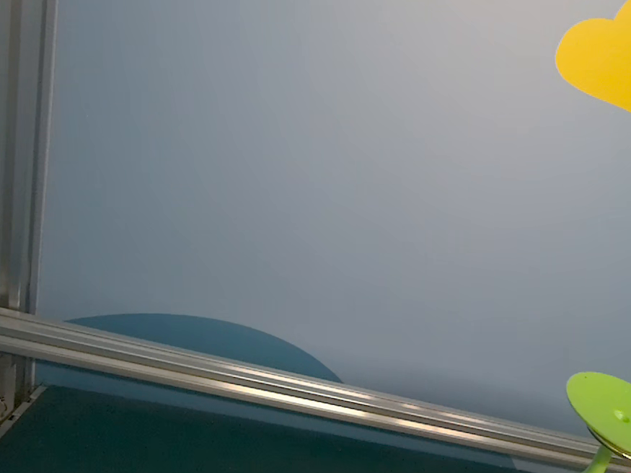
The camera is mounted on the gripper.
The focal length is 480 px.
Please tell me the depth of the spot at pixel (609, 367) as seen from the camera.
586 millimeters
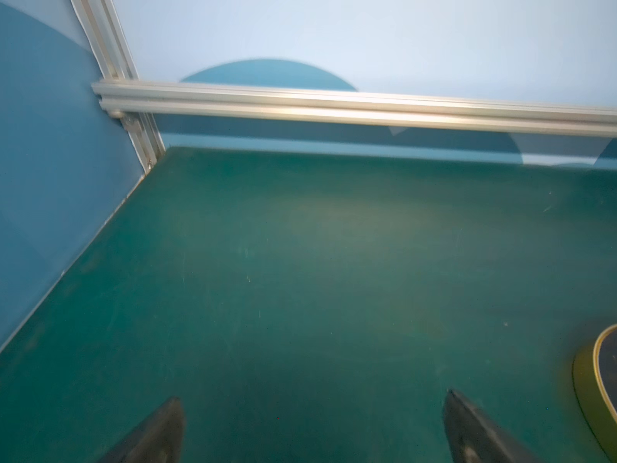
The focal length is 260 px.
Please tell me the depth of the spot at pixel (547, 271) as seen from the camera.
265 millimeters
